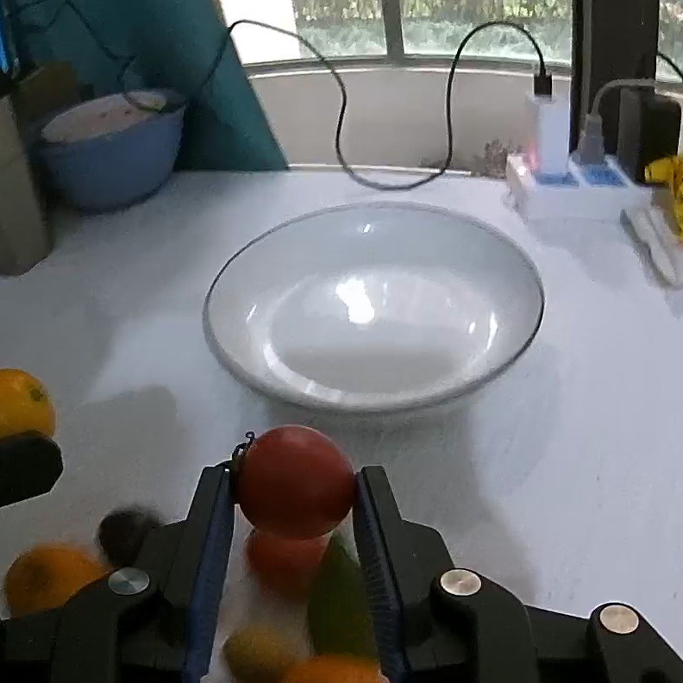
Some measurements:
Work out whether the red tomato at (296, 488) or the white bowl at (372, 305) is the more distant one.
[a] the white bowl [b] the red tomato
a
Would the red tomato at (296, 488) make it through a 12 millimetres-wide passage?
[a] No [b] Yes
a
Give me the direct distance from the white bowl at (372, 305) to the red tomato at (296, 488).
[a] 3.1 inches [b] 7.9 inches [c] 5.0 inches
b
